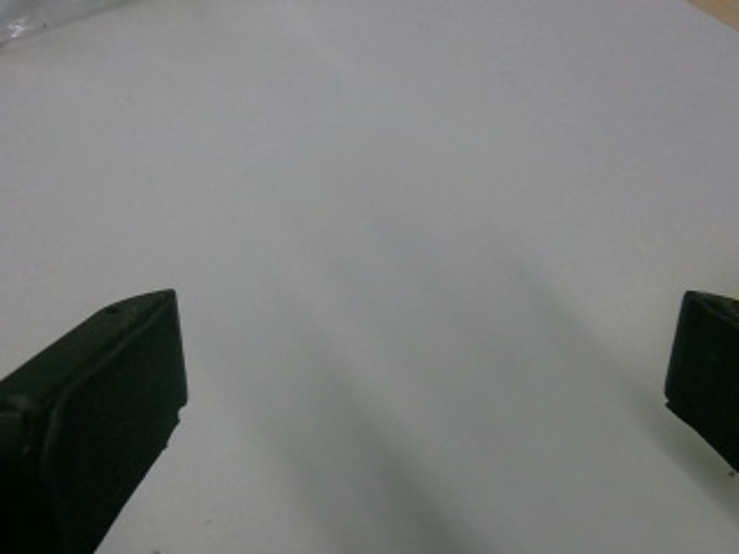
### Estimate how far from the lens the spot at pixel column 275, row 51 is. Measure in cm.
It's about 26.6 cm away.

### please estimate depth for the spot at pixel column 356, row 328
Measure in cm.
19.4 cm.

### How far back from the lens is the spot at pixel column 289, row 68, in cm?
That's 26.0 cm.

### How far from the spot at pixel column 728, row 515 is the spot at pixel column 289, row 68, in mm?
Straight line: 266 mm.

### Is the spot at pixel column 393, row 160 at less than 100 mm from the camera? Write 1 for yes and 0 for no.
0

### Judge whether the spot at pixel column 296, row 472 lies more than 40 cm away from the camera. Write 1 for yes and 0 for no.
0

